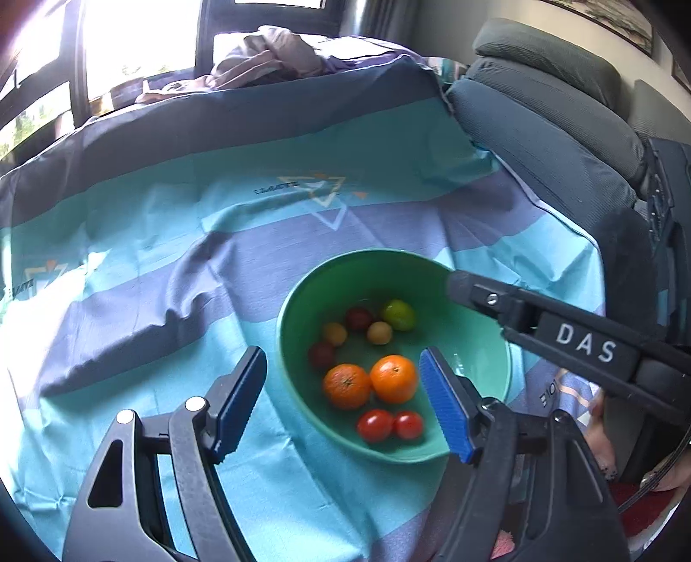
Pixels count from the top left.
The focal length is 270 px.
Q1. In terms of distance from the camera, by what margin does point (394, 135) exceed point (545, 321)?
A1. 0.473 m.

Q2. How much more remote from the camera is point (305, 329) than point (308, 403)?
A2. 0.043 m.

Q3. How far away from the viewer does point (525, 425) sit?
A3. 0.065 m.

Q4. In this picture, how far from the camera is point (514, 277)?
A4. 0.405 m.

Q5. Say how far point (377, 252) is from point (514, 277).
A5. 0.301 m.

